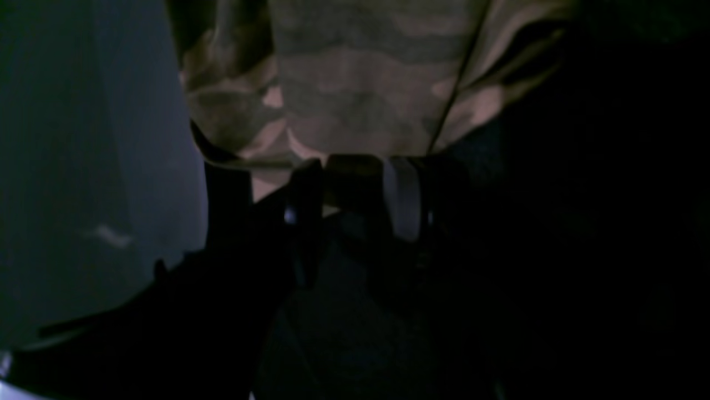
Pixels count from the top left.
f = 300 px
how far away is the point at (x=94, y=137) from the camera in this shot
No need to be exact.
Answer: 38 cm
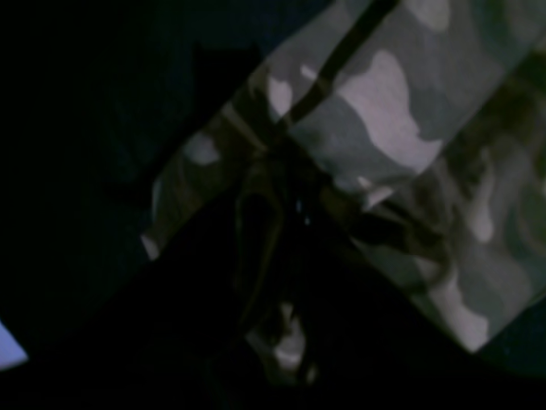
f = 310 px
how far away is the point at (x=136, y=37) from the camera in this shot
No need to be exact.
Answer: 17 cm
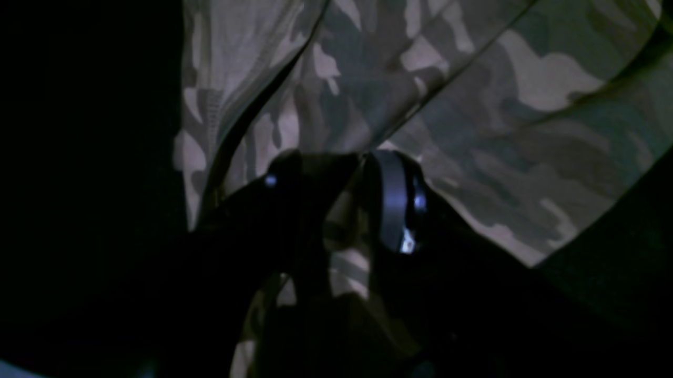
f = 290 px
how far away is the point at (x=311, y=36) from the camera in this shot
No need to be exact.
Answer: 14 cm
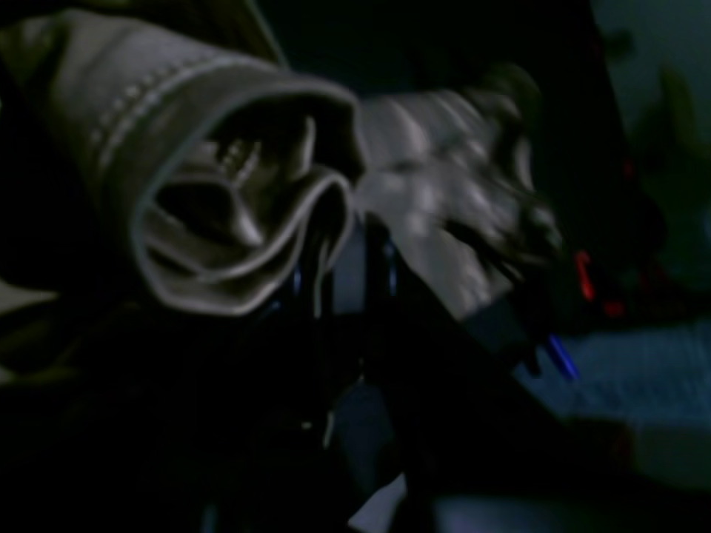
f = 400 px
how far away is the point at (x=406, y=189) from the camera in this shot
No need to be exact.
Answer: 26 cm
